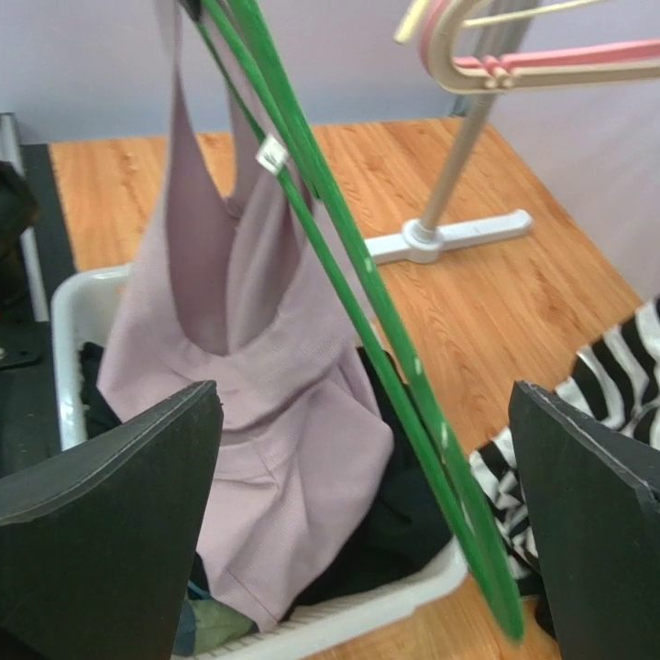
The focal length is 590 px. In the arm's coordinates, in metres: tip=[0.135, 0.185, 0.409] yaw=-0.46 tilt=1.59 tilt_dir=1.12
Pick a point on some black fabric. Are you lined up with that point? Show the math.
Black fabric: pixel (401, 534)
Spot straight below the gripper: below the picture
Gap right in the picture ≈ 0.104 m
Gap up in the picture ≈ 0.090 m
Picture right, in the arm's axes = (cos(yaw), sin(yaw)) = (cos(-0.46), sin(-0.46)) = (0.896, -0.444)
Picture up, in the arm's axes = (-sin(yaw), cos(yaw)) = (0.444, 0.896)
Move = gap right · picture right + gap up · picture up = 0.104 · (0.896, -0.444) + 0.090 · (0.444, 0.896) = (0.133, 0.034) m
New position = tip + move = (0.135, 0.185) + (0.133, 0.034) = (0.268, 0.219) m
Distance to move = √(0.133² + 0.034²) = 0.137 m
Lined up (within 0.02 m)? 0.137 ≥ 0.02, so no
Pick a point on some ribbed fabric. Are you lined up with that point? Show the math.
Ribbed fabric: pixel (231, 317)
Spot straight below the gripper: below the picture
Gap right in the picture ≈ -0.048 m
Gap up in the picture ≈ 0.197 m
Picture right, in the arm's axes = (cos(yaw), sin(yaw)) = (cos(-0.46), sin(-0.46)) = (0.896, -0.444)
Picture up, in the arm's axes = (-sin(yaw), cos(yaw)) = (0.444, 0.896)
Move = gap right · picture right + gap up · picture up = -0.048 · (0.896, -0.444) + 0.197 · (0.444, 0.896) = (0.044, 0.198) m
New position = tip + move = (0.135, 0.185) + (0.044, 0.198) = (0.179, 0.383) m
Distance to move = √(0.044² + 0.198²) = 0.203 m
Lined up (within 0.02 m)? 0.203 ≥ 0.02, so no
